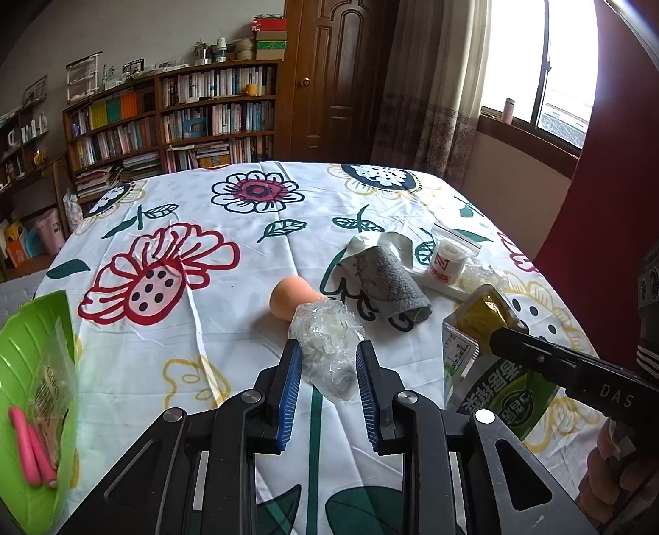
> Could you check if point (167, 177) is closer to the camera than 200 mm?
no
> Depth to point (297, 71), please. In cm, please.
146.7 cm
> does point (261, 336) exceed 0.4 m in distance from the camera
no
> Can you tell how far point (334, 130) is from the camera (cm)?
184.8 cm
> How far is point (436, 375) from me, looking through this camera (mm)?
193 mm
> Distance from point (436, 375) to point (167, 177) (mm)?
543 mm
